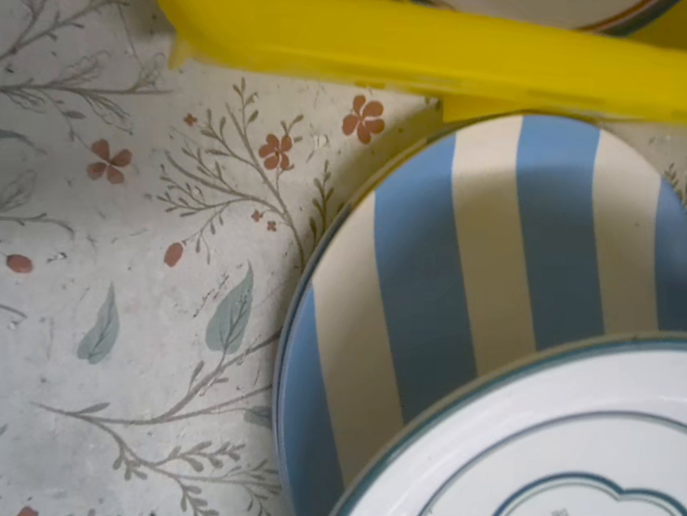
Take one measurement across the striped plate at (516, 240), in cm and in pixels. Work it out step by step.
True size ≈ 17.9 cm
Edges: (277, 390), (667, 184)
Apparent size = √((667 - 277)² + (390 - 184)²) = 441 px
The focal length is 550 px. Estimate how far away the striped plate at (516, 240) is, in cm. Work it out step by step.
Depth = focal length · true size / apparent size = 550 · 17.9 / 441 = 22.3 cm
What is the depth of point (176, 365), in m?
0.198
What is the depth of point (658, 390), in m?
0.167
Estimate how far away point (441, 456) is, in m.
0.160
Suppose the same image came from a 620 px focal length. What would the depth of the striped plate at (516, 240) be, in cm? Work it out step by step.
Depth = focal length · true size / apparent size = 620 · 17.9 / 441 = 25.2 cm
